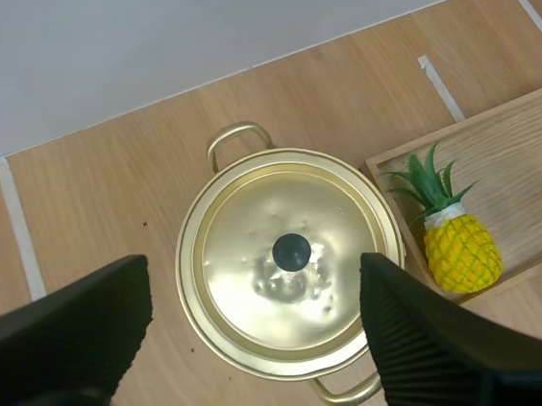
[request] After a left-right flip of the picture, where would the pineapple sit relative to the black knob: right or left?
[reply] Left.
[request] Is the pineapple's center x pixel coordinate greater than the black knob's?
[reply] Yes.
